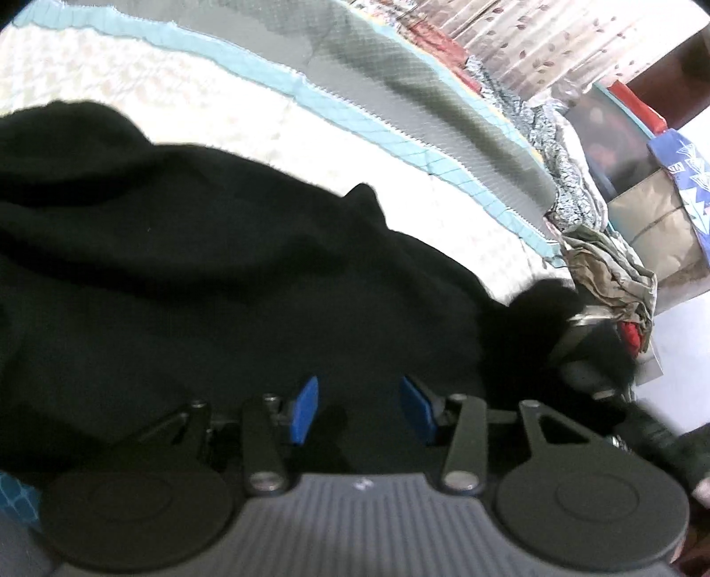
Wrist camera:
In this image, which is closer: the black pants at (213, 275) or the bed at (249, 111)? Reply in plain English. The black pants at (213, 275) and the bed at (249, 111) differ in depth, and the closer of them is the black pants.
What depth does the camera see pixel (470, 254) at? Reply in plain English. The z-distance from the camera to pixel (470, 254) is 39.1cm.
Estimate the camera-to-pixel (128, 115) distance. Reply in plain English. Measured from the camera, pixel (128, 115) is 18.4cm away.
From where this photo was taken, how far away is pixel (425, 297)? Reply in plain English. The distance from the camera to pixel (425, 297) is 25.0cm.
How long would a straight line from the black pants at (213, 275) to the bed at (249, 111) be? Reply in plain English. The 3D distance between the black pants at (213, 275) and the bed at (249, 111) comes to 22.4cm.
